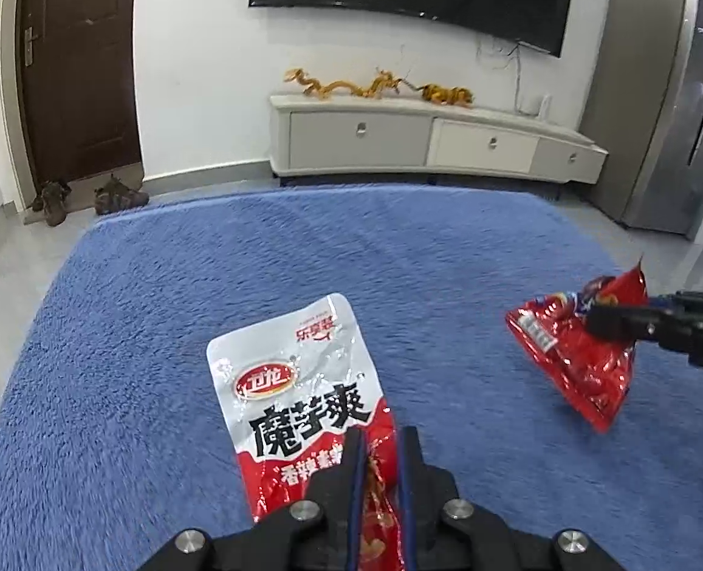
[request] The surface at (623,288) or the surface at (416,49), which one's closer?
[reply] the surface at (623,288)
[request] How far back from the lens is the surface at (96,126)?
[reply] 169.9 cm
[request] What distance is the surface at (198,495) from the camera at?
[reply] 15.0 cm
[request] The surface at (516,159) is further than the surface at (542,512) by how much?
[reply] 149.2 cm
